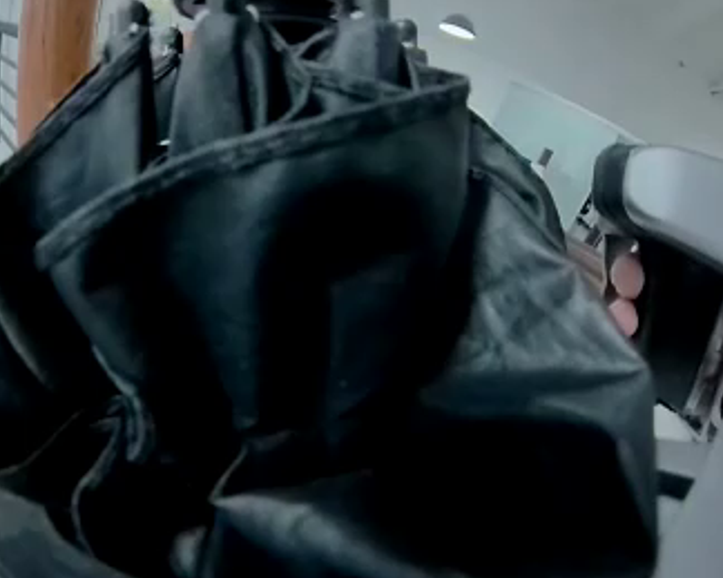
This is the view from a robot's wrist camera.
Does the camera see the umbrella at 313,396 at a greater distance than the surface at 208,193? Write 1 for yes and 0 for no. 1
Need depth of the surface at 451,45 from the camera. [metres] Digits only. 4.721
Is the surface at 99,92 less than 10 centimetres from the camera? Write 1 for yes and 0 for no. 1
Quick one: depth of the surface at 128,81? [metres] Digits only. 0.044
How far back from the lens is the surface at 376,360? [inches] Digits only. 2.7
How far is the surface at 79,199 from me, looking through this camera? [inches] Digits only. 1.8
